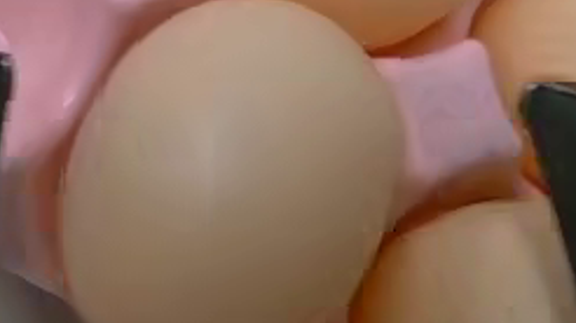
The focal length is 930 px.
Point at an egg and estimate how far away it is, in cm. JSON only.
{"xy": [232, 188], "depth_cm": 9.7}
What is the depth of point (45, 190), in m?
0.108
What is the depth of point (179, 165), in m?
0.099
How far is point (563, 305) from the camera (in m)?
0.104
